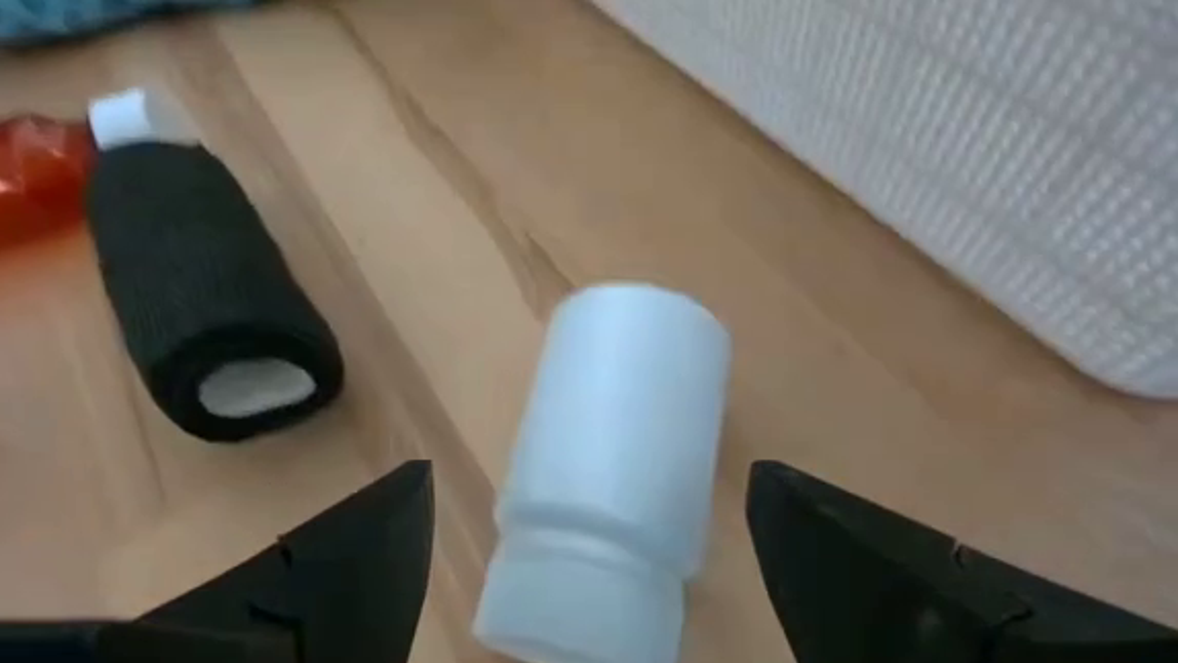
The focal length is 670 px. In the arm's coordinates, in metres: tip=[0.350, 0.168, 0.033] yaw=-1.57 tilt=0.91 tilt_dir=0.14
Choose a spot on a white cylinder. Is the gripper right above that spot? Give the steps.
White cylinder: pixel (614, 477)
Going straight down, the gripper lands at: (591, 493)
Offset right in the image ≈ 0.004 m
Offset up in the image ≈ 0.003 m
Image right, in the arm's axes = (cos(yaw), sin(yaw)) = (cos(-1.57), sin(-1.57)) = (0.001, -1.000)
Image up, in the arm's axes = (-sin(yaw), cos(yaw)) = (1.000, 0.001)
Move = offset right × image right + offset up × image up = 0.004 × (0.001, -1.000) + 0.003 × (1.000, 0.001) = (0.003, -0.004) m
Goal = tip + move = (0.350, 0.168) + (0.003, -0.004) = (0.353, 0.164) m
Length of the move = √(0.003² + (-0.004)²) = 0.005 m
Lined up (within 0.02 m)? 0.005 < 0.02, so yes
